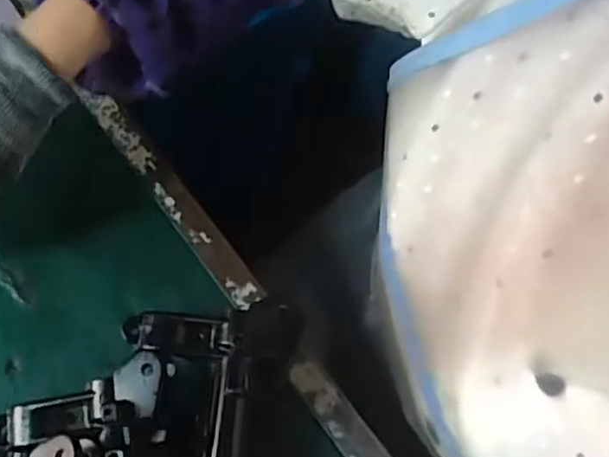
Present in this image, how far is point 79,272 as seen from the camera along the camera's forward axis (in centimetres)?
35.7

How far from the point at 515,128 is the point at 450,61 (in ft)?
0.114

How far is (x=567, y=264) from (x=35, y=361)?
256 mm

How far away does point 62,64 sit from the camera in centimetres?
28.3

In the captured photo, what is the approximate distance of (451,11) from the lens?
24.8 centimetres

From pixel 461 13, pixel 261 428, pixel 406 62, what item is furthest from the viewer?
pixel 261 428

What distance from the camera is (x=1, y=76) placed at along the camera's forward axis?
272mm

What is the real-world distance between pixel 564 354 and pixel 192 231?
0.668 feet

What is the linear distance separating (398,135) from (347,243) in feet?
0.815

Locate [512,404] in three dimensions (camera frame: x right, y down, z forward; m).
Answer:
(0.076, 0.065, 0.266)

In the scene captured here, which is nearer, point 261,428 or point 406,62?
point 406,62

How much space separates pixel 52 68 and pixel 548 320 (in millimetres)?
231

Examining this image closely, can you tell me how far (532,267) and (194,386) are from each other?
162mm

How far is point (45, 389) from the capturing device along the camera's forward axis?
12.96 inches

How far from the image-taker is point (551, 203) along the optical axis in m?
0.237

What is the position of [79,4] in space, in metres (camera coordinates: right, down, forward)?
(-0.109, -0.108, 0.290)

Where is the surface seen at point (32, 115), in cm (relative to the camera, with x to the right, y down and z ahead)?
(-12.6, -5.2, 27.8)

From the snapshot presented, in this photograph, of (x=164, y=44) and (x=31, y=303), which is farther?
(x=31, y=303)

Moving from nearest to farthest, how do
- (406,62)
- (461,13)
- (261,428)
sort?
(461,13)
(406,62)
(261,428)

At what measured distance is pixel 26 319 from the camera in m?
0.338

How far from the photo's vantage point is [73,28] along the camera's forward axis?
286 millimetres

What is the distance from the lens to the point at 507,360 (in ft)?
0.870

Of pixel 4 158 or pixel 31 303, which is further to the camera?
pixel 31 303
